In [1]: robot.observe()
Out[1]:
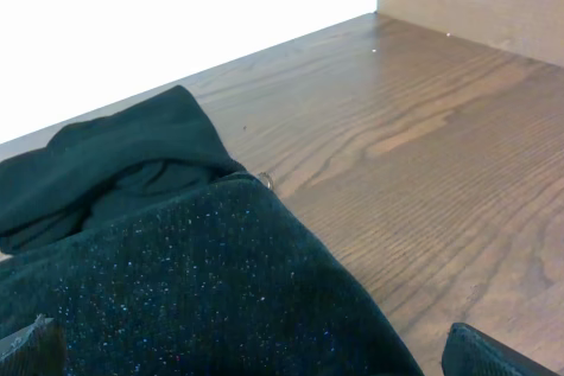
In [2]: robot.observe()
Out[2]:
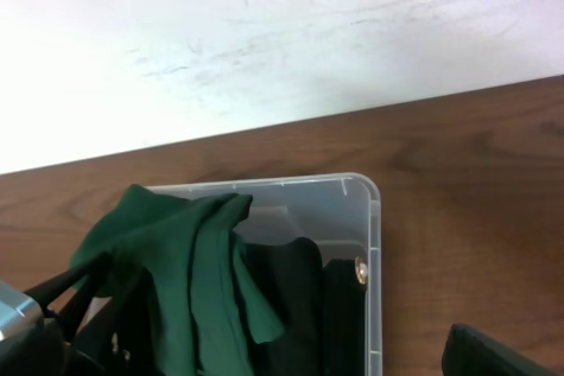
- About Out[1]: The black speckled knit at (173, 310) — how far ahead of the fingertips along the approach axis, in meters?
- 0.11 meters
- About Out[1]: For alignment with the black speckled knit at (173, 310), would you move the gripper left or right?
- left
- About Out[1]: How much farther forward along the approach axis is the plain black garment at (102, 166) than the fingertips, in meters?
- 0.26 meters
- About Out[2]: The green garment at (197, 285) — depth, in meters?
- 0.31 meters
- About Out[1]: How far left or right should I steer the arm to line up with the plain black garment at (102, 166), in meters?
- left 0.14 meters
